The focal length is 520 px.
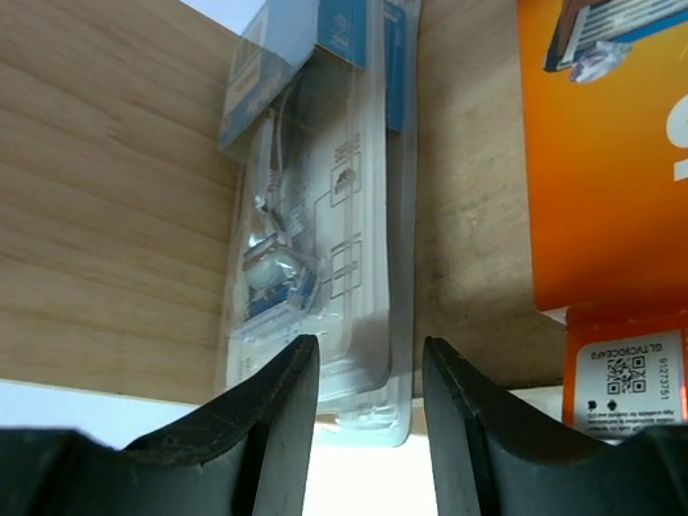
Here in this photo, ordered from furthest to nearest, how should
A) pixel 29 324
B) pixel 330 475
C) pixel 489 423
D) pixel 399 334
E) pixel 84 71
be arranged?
pixel 330 475 > pixel 84 71 > pixel 29 324 > pixel 399 334 > pixel 489 423

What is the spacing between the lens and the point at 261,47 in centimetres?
23.7

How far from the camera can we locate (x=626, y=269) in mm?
91

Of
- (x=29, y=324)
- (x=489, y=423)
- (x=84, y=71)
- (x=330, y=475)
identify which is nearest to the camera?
(x=489, y=423)

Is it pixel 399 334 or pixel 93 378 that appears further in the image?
pixel 93 378

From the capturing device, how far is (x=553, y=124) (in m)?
0.115

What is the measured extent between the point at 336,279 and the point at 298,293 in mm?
17

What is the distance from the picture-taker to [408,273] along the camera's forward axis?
17.5cm

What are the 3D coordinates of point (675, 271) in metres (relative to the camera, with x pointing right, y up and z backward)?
(0.057, -0.002, -0.085)

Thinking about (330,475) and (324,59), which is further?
(330,475)

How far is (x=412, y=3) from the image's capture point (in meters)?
0.227

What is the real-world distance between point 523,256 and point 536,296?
38mm

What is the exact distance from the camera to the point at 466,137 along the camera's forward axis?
17.5 centimetres

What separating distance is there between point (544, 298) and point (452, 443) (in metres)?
0.037

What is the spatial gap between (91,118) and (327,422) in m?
0.165

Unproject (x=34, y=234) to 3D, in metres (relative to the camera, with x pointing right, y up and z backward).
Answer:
(-0.120, 0.009, -0.206)

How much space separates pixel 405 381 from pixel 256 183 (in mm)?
98

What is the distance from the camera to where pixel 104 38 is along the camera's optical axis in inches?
9.68

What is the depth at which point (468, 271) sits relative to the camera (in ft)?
0.511

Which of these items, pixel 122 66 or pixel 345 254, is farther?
pixel 122 66

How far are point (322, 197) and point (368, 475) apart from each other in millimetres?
133

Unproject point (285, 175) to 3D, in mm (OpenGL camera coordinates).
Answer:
(-23, 33, -210)

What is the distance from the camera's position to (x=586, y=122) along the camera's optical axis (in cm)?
10.8
